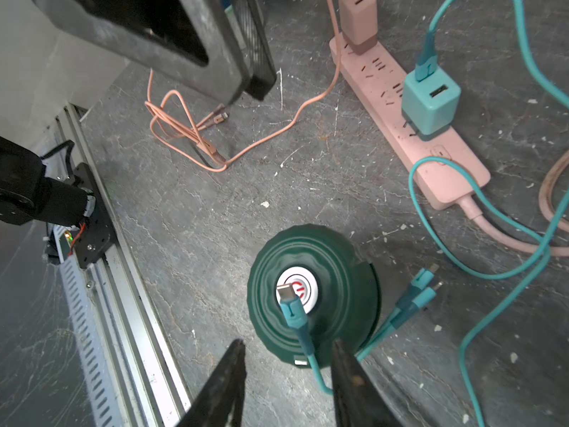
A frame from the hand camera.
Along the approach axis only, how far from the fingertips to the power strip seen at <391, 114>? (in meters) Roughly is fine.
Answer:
0.19 m
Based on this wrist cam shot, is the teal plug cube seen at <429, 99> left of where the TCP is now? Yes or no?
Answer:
no
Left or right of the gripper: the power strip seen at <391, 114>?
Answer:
right
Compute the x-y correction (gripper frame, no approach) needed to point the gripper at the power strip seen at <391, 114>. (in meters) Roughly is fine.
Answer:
0.10 m to the right, 0.06 m up
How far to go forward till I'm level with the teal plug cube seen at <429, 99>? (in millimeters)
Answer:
141 mm
